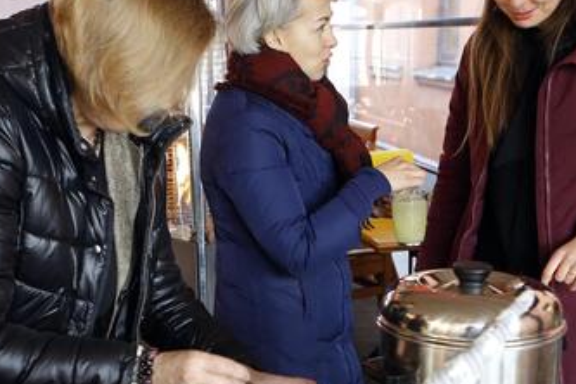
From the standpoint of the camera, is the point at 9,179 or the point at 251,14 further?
the point at 251,14

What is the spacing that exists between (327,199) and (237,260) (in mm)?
243

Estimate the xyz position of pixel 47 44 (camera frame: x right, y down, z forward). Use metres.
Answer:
(-0.34, -0.21, 1.24)

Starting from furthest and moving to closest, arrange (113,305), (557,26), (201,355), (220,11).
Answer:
(220,11), (557,26), (113,305), (201,355)

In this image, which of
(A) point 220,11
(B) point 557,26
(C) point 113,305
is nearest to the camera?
(C) point 113,305

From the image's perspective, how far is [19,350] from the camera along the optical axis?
1155 millimetres

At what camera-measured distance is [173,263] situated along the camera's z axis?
1.54 m

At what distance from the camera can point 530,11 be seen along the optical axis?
181 centimetres

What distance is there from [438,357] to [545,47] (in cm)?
111

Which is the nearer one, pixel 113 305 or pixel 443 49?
pixel 113 305

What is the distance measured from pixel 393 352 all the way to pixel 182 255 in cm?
368

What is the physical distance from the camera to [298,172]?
1.97 m

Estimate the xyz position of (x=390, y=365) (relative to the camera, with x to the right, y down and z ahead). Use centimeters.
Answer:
(10, 18, 93)

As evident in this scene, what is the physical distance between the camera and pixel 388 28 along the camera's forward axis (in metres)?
8.59

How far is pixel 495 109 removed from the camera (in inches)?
72.7

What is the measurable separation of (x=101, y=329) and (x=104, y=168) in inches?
10.0

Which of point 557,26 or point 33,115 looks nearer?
point 33,115

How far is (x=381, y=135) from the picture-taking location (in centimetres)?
943

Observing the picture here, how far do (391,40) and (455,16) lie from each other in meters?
1.65

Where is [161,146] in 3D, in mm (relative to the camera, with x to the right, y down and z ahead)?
(-201, -73, 1426)

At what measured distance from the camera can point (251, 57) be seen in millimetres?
1955

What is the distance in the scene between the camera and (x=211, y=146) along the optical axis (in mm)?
1955

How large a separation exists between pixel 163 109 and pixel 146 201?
0.19 m
